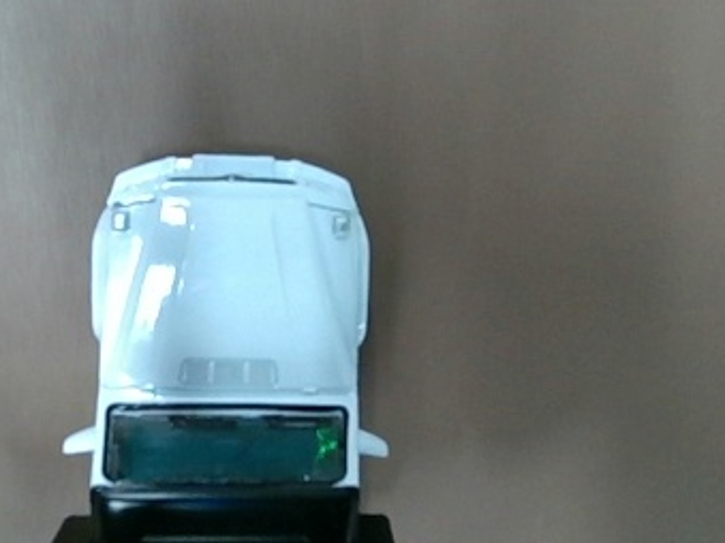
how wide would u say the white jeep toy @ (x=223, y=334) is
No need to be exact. 48 mm.
